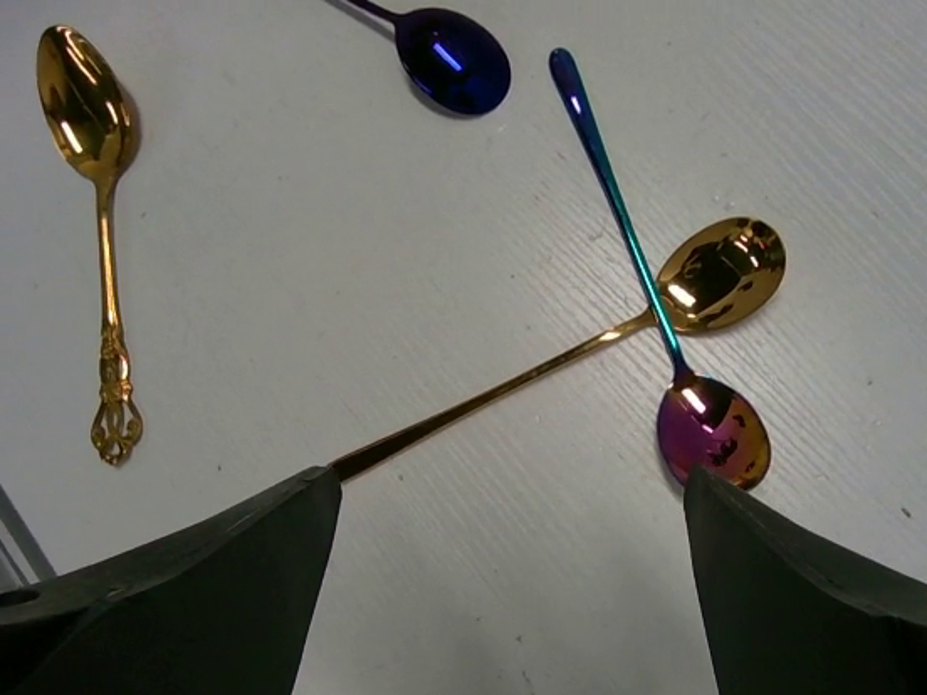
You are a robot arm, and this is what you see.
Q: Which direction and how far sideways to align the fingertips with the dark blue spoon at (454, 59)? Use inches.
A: left: 1.3
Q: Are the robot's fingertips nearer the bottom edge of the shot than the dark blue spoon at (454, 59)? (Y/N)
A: Y
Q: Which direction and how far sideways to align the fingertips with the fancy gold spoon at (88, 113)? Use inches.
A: left: 8.1
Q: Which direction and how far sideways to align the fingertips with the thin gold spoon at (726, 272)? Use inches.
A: right: 3.0
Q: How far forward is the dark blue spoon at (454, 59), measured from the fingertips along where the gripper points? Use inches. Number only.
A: 8.7
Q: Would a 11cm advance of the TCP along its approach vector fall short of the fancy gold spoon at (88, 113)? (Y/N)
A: Y
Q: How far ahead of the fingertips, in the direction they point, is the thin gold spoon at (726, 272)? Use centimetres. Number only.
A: 11.6
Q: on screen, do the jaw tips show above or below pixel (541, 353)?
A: below
